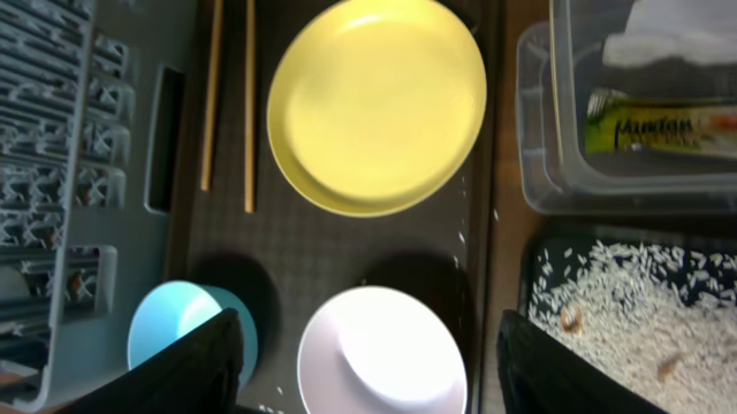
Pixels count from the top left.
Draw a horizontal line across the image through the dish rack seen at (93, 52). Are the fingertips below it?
Yes.
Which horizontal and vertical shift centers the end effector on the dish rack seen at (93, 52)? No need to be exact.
23 cm to the left and 6 cm up in the gripper's frame.
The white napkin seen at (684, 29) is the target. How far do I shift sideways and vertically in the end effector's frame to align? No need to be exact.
In the gripper's own frame, pointing the fingers straight at the white napkin seen at (684, 29) calls for a shift of 19 cm to the right and 8 cm up.
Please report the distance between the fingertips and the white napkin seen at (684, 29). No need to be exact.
27 cm in a straight line.
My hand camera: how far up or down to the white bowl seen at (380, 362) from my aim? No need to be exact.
Estimate: 16 cm down.
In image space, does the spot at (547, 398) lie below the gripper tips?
Yes.
